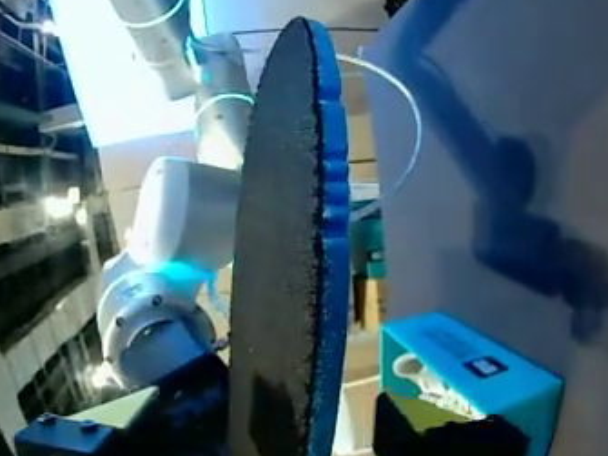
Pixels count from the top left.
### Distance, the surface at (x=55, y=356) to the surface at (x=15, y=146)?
It comes to 3.20m.

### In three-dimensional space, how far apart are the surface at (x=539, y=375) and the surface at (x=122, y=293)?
Looks like 0.52m.

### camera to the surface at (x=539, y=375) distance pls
It's about 0.43m away.

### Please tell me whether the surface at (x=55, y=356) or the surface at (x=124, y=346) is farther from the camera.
The surface at (x=55, y=356).

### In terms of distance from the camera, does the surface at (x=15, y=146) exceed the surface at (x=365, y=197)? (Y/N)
Y

